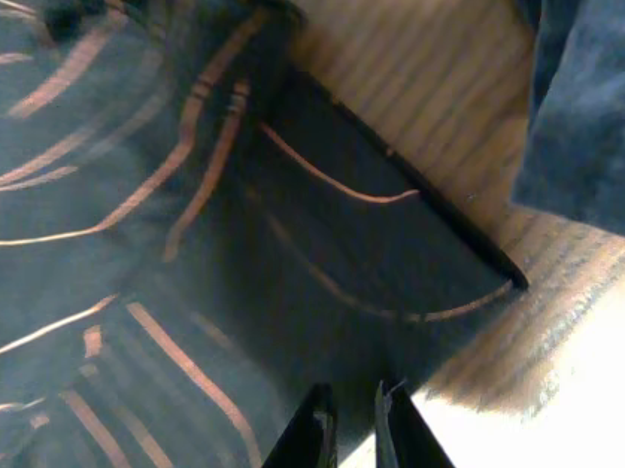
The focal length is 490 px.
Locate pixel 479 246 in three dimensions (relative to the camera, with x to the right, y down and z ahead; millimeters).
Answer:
(34, 3, 96)

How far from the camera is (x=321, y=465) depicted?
0.064 meters

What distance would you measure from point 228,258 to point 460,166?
5.7 centimetres

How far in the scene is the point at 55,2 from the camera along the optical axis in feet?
0.398

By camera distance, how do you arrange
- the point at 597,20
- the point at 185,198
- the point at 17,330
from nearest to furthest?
the point at 597,20, the point at 185,198, the point at 17,330

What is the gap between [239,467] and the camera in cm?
12.6

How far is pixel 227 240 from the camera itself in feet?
0.380

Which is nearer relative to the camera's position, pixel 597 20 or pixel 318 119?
pixel 597 20

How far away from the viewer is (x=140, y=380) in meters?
0.131

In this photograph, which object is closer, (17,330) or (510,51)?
(510,51)

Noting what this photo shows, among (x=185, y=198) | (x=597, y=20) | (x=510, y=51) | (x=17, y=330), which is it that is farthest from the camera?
(x=17, y=330)

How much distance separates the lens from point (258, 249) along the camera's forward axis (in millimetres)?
113

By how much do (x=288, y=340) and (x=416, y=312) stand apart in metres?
0.032

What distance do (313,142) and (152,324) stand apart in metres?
0.063

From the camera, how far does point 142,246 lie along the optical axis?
12.4 cm

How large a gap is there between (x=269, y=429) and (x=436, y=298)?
0.182 ft

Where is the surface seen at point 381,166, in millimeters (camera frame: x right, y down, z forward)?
(14, -14, 100)

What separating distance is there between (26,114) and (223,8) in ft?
0.201

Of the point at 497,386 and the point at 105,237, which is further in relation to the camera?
the point at 105,237

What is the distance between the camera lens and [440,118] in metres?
0.096

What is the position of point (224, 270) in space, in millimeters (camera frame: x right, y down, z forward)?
(-21, 9, 117)

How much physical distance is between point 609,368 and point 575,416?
0.013 meters

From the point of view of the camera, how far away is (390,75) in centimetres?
9.8
